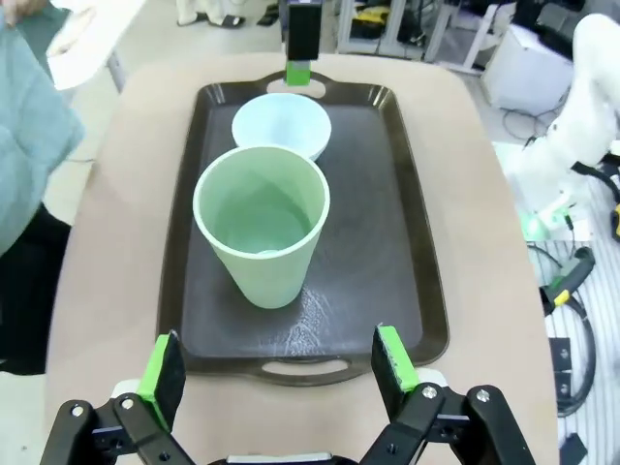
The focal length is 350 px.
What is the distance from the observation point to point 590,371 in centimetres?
45.7

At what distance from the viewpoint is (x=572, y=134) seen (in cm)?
44.0

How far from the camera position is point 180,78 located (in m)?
0.516

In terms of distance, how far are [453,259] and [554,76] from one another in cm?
199.3

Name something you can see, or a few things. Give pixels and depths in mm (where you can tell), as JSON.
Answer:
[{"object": "pale green cup", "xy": [261, 223], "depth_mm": 320}, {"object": "light blue bowl", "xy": [281, 126], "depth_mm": 408}, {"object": "teal shirt", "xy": [28, 126]}]

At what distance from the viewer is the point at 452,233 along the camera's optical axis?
0.410 m

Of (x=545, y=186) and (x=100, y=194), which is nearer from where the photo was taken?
(x=100, y=194)

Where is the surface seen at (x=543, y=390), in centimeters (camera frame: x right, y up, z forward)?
(28.8, -18.0, 32.3)

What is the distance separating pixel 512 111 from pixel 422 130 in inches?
75.01

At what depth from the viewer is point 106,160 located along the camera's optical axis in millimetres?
435

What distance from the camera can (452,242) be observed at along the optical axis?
0.405m

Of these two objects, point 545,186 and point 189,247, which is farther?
point 545,186

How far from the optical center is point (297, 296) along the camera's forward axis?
36.1 cm

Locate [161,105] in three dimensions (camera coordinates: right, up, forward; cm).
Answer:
(-21.8, 20.8, 48.6)

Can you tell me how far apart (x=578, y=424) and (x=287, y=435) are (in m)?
0.540

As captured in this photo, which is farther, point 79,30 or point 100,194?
point 79,30

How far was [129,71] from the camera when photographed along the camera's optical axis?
184.4 cm

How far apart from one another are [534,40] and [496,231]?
187.3 centimetres
